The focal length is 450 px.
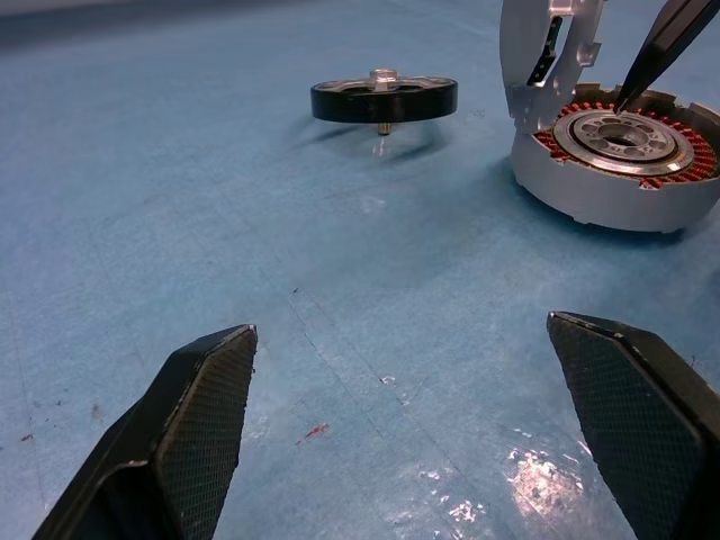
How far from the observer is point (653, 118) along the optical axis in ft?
0.779

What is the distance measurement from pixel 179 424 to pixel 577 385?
3.12 inches

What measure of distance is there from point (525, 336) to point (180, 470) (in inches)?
5.90

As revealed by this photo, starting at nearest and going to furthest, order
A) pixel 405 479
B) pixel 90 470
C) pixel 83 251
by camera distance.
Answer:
pixel 90 470, pixel 405 479, pixel 83 251

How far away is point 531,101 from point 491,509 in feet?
0.532

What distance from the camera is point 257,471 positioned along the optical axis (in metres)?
0.142

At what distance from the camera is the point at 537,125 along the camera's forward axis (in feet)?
0.647

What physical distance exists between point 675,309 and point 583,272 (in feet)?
0.132

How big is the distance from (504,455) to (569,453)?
0.022 m

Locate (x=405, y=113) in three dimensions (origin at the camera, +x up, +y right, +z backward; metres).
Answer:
(0.092, 0.027, -0.253)

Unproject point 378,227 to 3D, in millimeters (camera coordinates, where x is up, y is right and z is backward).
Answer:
(23, 10, -226)

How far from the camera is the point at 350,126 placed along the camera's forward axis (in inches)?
11.79

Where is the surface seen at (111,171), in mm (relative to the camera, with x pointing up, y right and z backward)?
(61, -149, -265)

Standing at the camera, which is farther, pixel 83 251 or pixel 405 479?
pixel 83 251

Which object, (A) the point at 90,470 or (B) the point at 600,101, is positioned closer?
(A) the point at 90,470

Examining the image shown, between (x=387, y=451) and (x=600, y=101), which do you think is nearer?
(x=387, y=451)

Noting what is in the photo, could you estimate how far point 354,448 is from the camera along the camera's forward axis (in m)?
0.148

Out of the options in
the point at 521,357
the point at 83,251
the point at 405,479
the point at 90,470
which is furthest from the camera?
the point at 83,251

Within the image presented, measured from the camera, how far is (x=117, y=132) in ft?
0.978

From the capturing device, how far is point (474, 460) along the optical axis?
146 millimetres

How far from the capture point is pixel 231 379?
0.088 metres

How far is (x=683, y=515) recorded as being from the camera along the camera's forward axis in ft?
0.208

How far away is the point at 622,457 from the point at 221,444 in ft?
0.237
